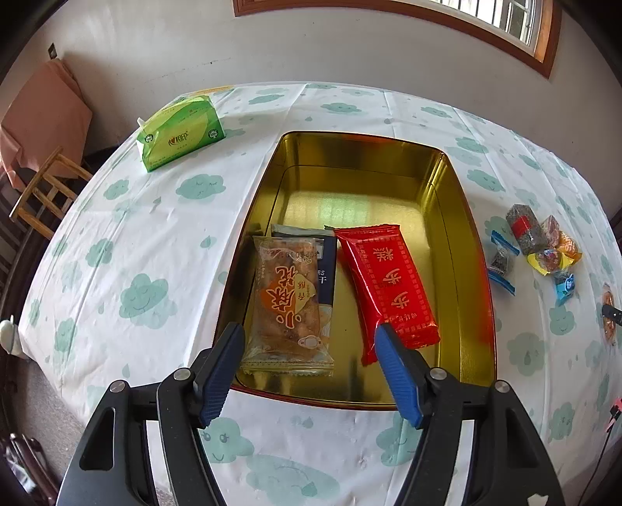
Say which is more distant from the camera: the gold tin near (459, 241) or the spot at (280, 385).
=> gold tin near (459, 241)
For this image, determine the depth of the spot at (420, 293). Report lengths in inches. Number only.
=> 6.6
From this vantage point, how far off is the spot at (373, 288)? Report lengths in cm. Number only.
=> 16.6
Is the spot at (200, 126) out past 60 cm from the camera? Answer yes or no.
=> no
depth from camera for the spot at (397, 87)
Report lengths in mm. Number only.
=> 842
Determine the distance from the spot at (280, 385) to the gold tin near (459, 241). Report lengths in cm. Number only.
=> 18.8
